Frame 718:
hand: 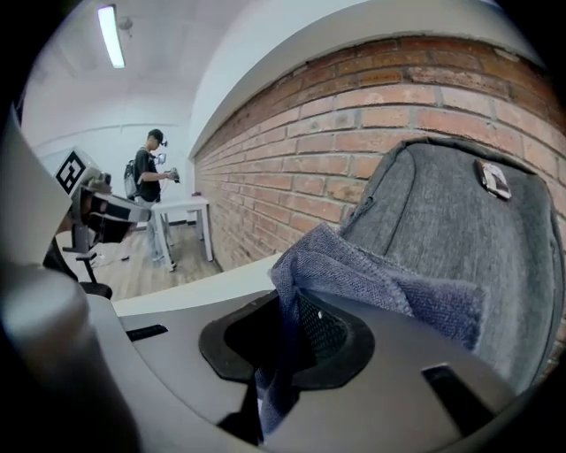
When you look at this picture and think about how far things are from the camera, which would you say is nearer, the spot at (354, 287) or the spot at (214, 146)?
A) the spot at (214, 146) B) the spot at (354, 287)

B) the spot at (354, 287)

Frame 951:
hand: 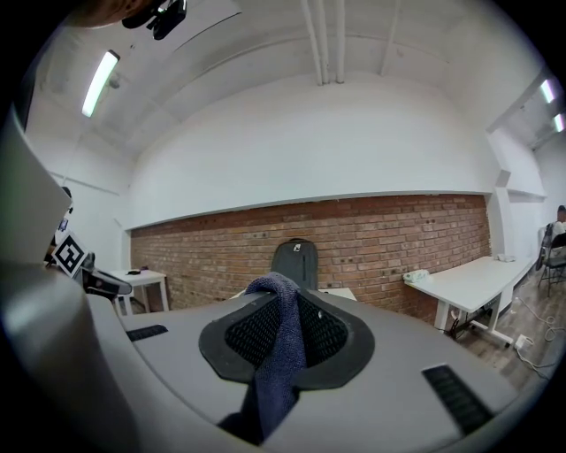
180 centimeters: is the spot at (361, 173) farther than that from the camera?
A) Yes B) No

B) No

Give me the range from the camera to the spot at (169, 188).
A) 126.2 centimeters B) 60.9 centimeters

A) 126.2 centimeters

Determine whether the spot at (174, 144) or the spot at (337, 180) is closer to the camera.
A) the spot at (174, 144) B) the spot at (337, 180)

B) the spot at (337, 180)

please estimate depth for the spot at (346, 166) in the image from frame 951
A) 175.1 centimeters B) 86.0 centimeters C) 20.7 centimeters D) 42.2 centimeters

B) 86.0 centimeters

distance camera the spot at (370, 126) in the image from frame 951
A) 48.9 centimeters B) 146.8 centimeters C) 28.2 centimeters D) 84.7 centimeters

D) 84.7 centimeters

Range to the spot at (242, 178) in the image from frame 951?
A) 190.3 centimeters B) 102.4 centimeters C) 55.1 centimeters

B) 102.4 centimeters

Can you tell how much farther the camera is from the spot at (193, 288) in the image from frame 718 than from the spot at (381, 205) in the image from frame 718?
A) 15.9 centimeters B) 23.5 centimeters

A) 15.9 centimeters

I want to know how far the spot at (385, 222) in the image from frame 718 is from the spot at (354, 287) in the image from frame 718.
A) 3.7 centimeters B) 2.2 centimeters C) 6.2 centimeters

C) 6.2 centimeters

